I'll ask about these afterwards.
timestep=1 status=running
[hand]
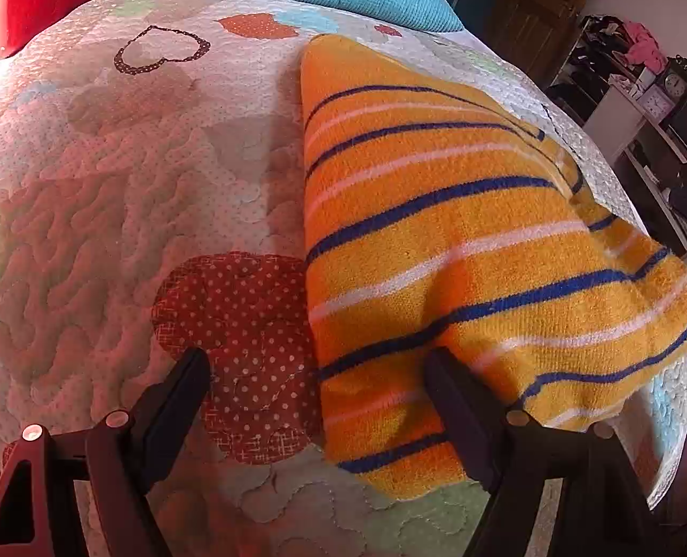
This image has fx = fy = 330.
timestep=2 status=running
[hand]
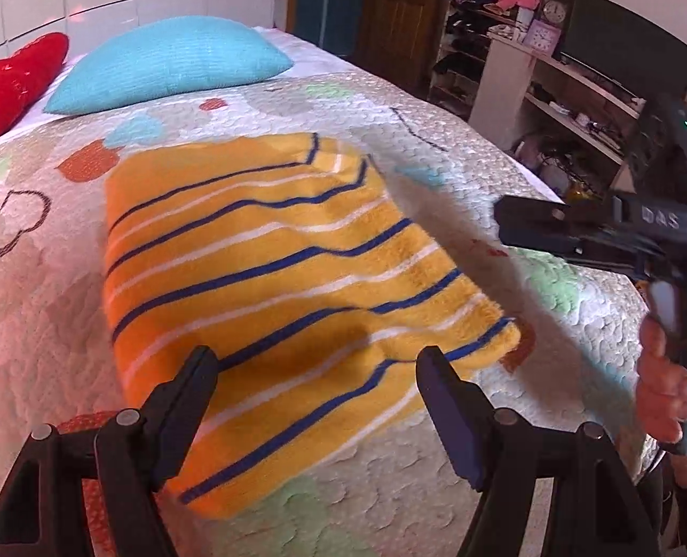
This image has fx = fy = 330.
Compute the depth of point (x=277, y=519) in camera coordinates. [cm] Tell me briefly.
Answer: Approximately 13.5 centimeters.
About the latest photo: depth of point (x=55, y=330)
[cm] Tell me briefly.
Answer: Roughly 17.2 centimeters.
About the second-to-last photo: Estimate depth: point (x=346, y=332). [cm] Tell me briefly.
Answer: I'd estimate 11.0 centimeters.
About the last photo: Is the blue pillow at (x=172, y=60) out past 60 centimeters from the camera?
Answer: nope
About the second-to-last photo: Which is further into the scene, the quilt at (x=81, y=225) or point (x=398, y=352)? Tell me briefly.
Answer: That's the quilt at (x=81, y=225).
